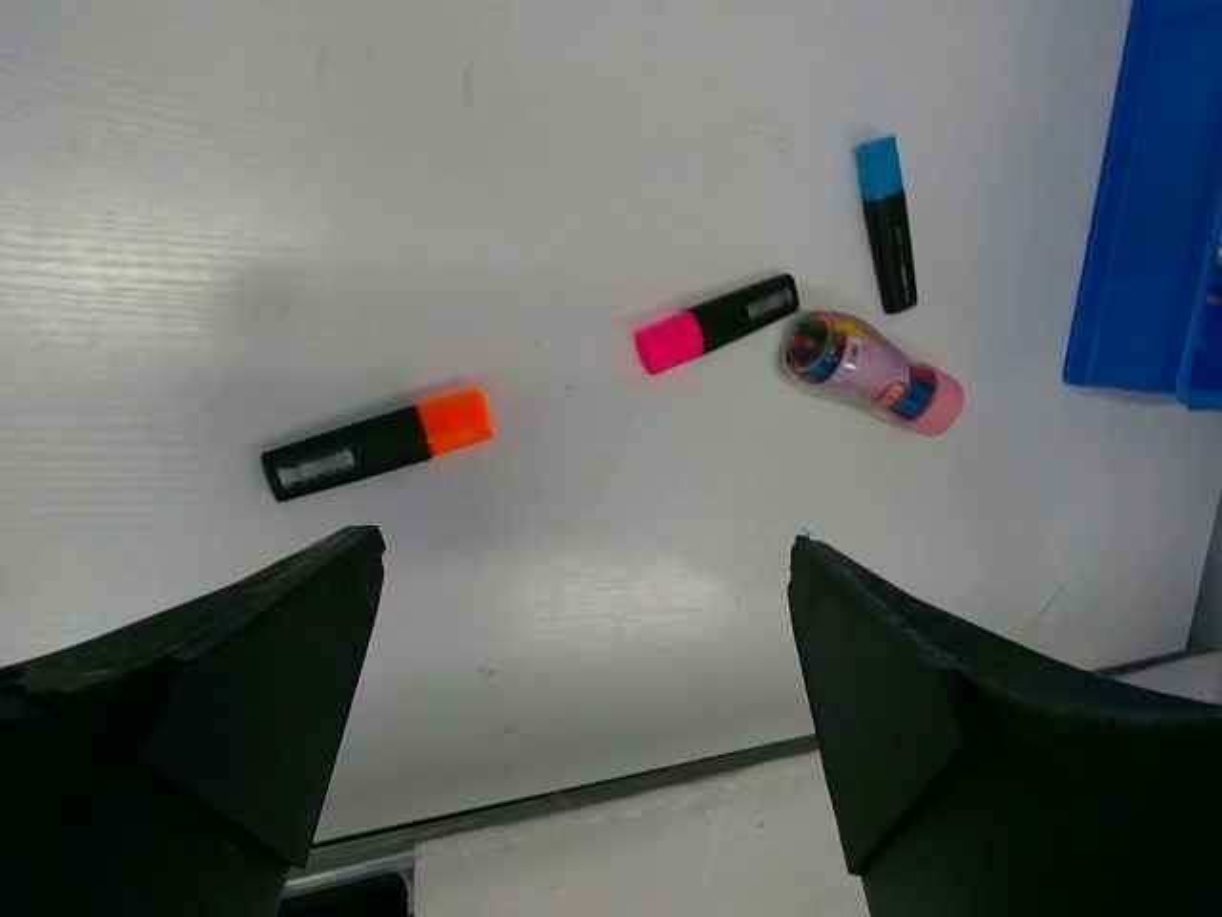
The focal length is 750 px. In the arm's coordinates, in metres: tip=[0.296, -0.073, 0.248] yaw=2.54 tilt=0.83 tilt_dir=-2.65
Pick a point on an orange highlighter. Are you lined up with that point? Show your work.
Orange highlighter: pixel (443, 425)
Spot straight below the gripper: (387, 427)
Gap right in the picture ≈ 0.026 m
Gap up in the picture ≈ 0.000 m
Picture right, in the arm's axes = (cos(yaw), sin(yaw)) = (cos(2.54), sin(2.54)) = (-0.824, 0.566)
Picture up, in the arm's axes = (-sin(yaw), cos(yaw)) = (-0.566, -0.824)
Move = gap right × picture right + gap up × picture up = 0.026 × (-0.824, 0.566) + 0.000 × (-0.566, -0.824) = (-0.021, 0.015) m
New position = tip + move = (0.296, -0.073) + (-0.021, 0.015) = (0.275, -0.058) m
Distance to move = √((-0.021)² + 0.015²) = 0.026 m
Lined up (within 0.02 m)? 0.026 ≥ 0.02, so no
